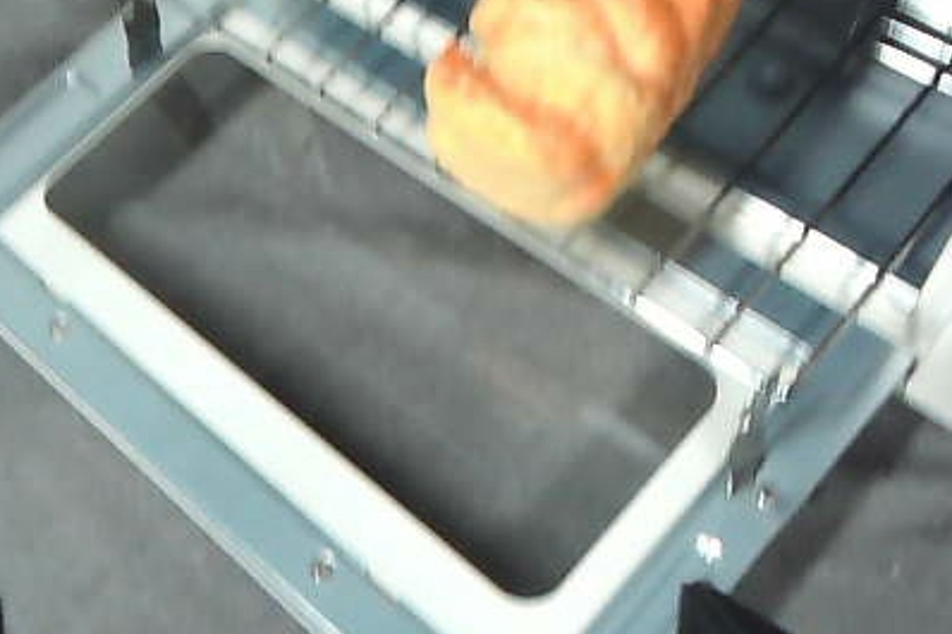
the oven at (472, 431) left-right offset: Right 0.043 m
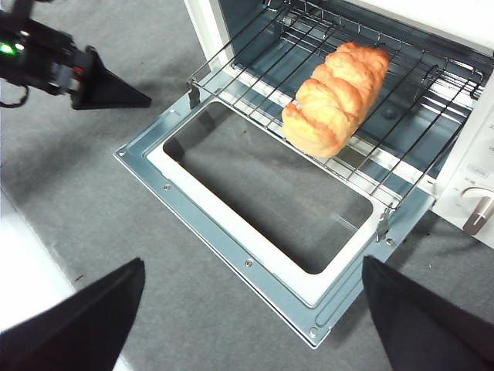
the bread at (335, 100) left-right offset: Right 0.064 m
